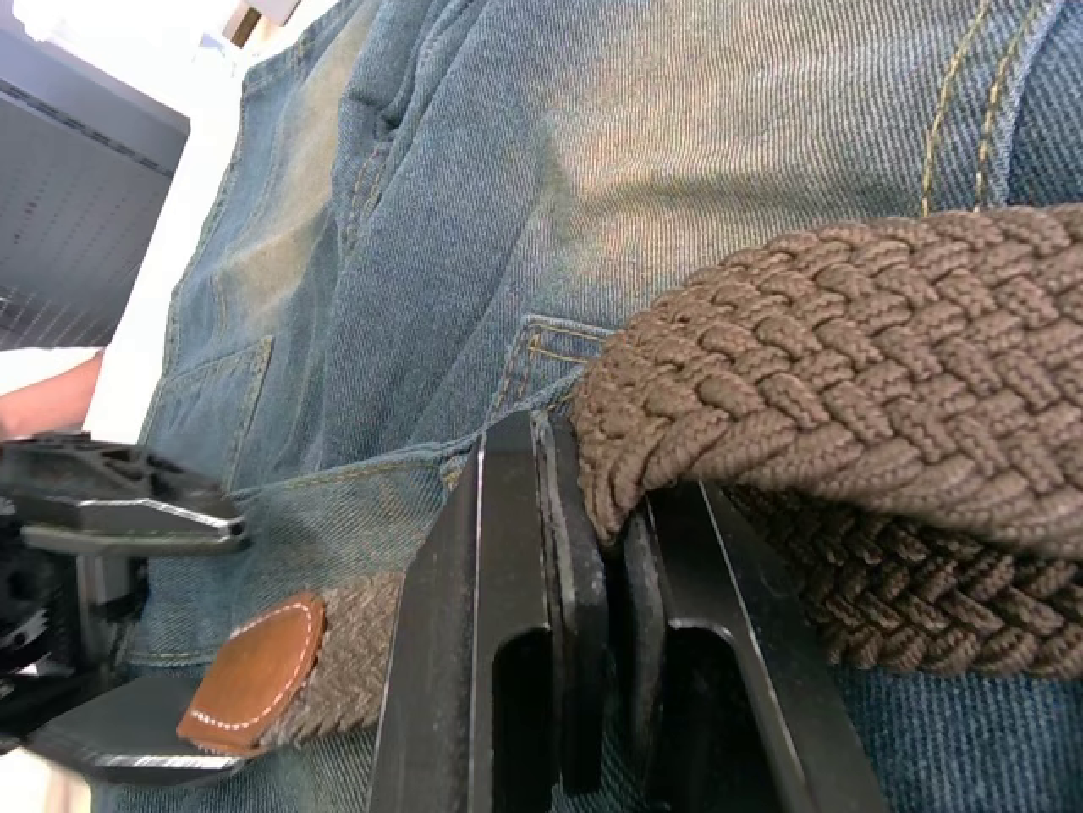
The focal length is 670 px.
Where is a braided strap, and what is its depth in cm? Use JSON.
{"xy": [885, 368], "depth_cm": 5.8}
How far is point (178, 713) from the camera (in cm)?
13.6
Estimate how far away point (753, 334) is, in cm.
6.4
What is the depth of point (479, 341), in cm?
13.7
